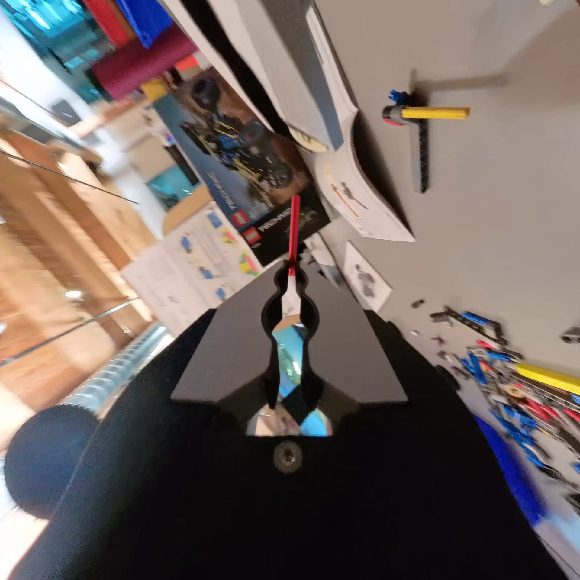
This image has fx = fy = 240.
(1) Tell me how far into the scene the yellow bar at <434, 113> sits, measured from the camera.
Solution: 5.0 in.
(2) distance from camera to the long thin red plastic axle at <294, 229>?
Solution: 5.6 in.
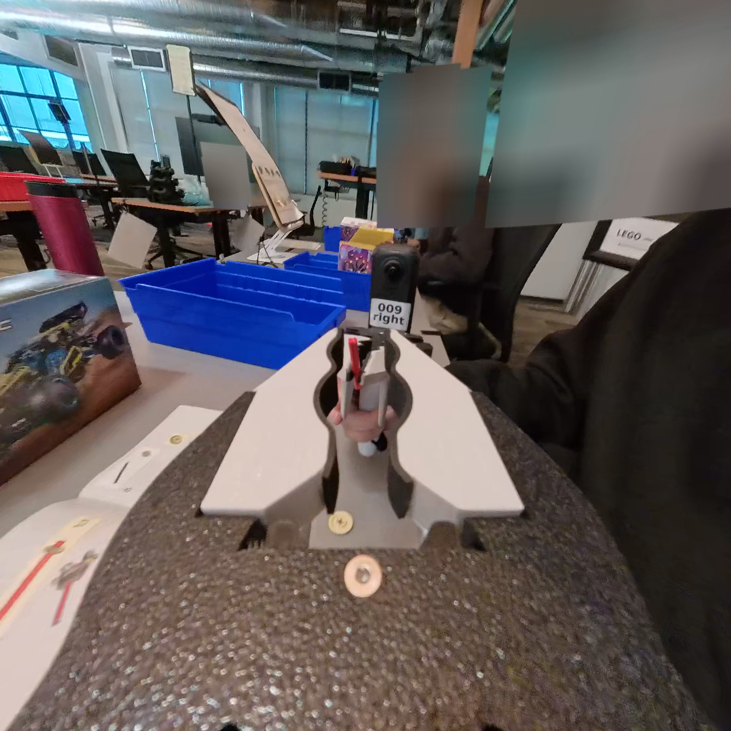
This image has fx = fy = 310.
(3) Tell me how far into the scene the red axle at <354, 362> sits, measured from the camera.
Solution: 6.5 in.
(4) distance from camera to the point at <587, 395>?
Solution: 14.4 in.
